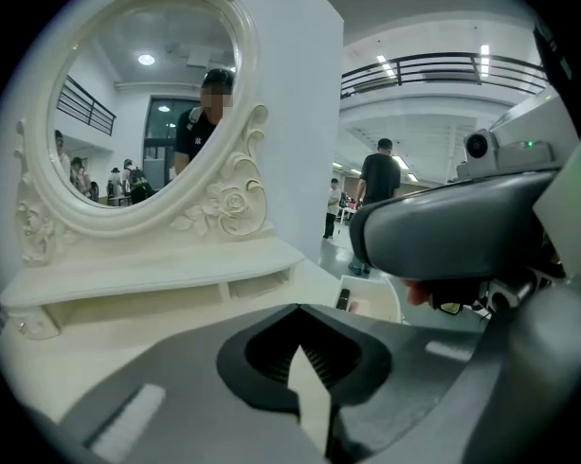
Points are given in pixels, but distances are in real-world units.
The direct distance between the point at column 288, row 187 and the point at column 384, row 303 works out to 408 millimetres.
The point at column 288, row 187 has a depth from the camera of 442 millimetres.
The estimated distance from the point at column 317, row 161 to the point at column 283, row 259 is 387 millimetres.
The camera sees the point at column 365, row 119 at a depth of 1870 millimetres.
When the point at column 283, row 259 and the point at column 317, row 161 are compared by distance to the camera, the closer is the point at column 283, row 259.
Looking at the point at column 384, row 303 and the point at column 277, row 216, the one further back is the point at column 277, row 216.
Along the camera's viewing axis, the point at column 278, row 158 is 392 millimetres out.
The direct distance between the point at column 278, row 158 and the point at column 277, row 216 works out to 174 millimetres.
